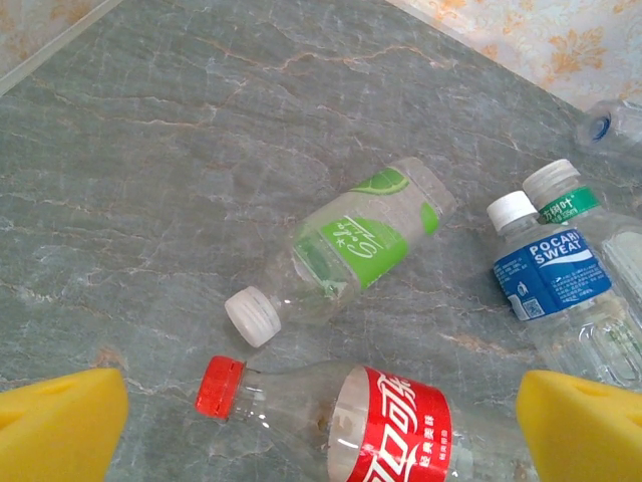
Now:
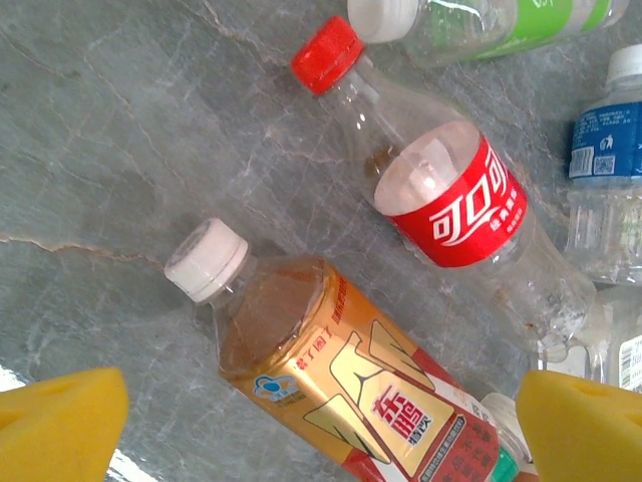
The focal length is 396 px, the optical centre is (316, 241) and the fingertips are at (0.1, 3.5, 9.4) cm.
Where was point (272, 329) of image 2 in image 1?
out of view
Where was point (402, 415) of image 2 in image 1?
out of view
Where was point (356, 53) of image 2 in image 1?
[238, 371]
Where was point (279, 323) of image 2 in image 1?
out of view
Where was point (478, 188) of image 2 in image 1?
[387, 439]
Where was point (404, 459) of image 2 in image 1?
out of view
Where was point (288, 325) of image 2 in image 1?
out of view
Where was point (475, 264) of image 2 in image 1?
out of view
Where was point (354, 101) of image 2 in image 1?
[252, 408]
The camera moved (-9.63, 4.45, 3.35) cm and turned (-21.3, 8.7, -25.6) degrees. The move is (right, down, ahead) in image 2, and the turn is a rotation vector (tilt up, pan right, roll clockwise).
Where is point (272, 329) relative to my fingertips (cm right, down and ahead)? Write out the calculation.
Match in image 1: out of view, so can't triangulate
Depth ≈ 14.6 cm
Right of the camera = (x - centre x) * depth / focal length = (272 - 316) * 14.6 / 396 = -1.6 cm
Down from the camera = (y - centre y) * depth / focal length = (329 - 241) * 14.6 / 396 = 3.2 cm
From the fingertips = (right, down, depth) - fingertips = (-1.6, 3.2, 14.6) - (0.1, 3.5, 9.4) = (-1.7, -0.3, 5.2) cm
Would the fingertips close on that exact spot? no
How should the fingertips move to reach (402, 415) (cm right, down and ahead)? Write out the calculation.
Match in image 1: out of view, so can't triangulate
Depth ≈ 16.4 cm
Right of the camera = (x - centre x) * depth / focal length = (402 - 316) * 16.4 / 396 = 3.6 cm
Down from the camera = (y - centre y) * depth / focal length = (415 - 241) * 16.4 / 396 = 7.2 cm
From the fingertips = (right, down, depth) - fingertips = (3.6, 7.2, 16.4) - (0.1, 3.5, 9.4) = (3.5, 3.7, 7.0) cm
Would the fingertips close on that exact spot? no
